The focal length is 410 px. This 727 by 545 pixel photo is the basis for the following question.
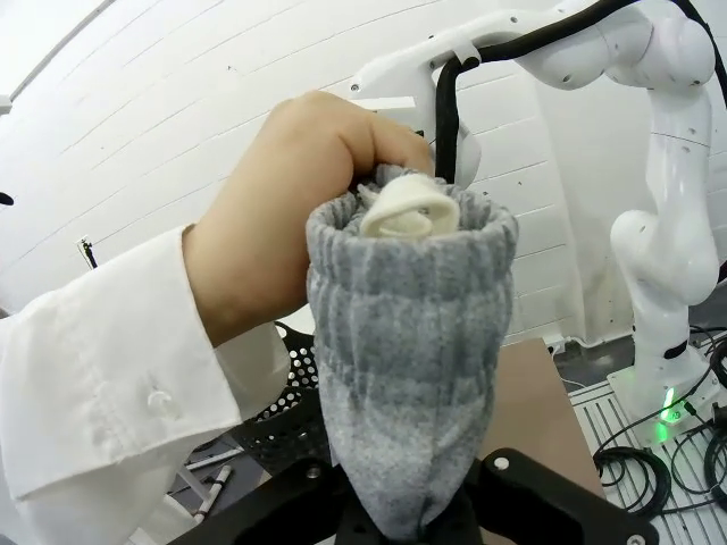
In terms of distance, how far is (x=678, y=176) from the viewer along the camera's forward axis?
1.485ft

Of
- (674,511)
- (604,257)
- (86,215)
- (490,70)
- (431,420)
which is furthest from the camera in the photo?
(86,215)

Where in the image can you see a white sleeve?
(102,363)

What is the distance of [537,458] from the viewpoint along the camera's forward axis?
55.3cm

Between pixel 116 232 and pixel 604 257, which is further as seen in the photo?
pixel 116 232

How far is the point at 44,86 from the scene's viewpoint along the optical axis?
161.3cm

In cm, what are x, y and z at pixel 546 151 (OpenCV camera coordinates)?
(77.1, -52.4, 153.7)

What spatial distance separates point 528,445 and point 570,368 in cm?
128.0

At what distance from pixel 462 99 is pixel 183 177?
1298 millimetres

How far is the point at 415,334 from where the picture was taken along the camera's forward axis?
0.069 meters

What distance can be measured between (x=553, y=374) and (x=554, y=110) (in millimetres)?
1223

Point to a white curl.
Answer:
(409,210)

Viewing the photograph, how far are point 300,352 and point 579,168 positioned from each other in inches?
55.78

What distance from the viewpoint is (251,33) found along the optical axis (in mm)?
1484

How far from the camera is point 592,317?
1.773 m

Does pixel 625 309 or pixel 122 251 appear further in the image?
pixel 122 251

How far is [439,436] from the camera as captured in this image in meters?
0.076

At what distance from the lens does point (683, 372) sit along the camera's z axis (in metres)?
0.582

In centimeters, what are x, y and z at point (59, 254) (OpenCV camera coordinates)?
(-185.5, -14.0, 204.8)
